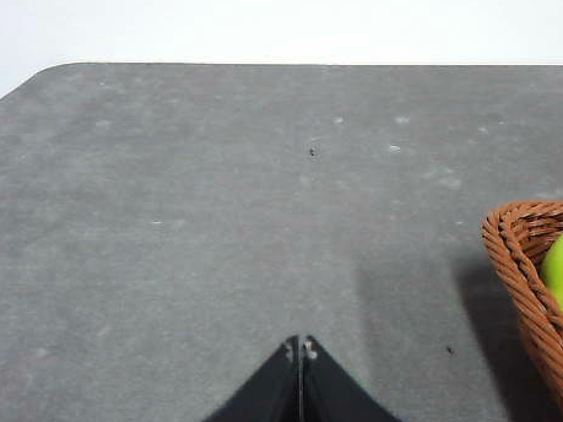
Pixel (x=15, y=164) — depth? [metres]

Close to 0.484 m.

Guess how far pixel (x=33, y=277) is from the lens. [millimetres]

It's about 348 mm away.

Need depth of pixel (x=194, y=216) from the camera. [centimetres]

The camera is 41.0 cm from pixel (x=194, y=216).

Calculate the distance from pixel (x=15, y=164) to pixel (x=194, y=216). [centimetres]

About 18.2 cm apart.

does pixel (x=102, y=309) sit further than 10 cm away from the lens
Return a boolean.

True

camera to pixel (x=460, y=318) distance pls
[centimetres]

It's 31.2 cm away.

